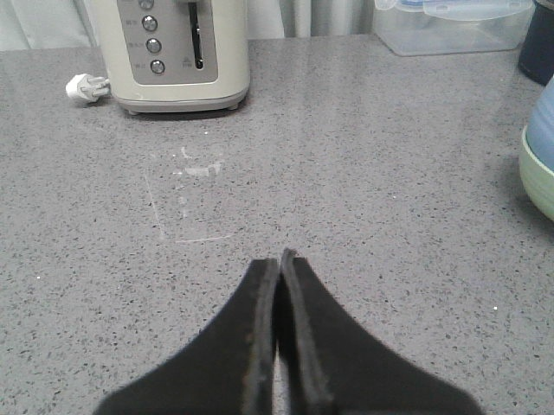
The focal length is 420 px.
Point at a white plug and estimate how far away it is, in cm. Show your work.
Position in the image: (85, 88)
Opposite edges: (87, 74), (87, 102)
Size in pixels = 102 - 74 = 28 px
Physical size: about 3.2 cm
Depth = focal length * physical size / size in pixels = 420 * 3.2 / 28 = 48.0 cm
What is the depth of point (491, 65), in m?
0.58
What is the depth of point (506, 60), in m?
0.59
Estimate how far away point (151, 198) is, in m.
0.36
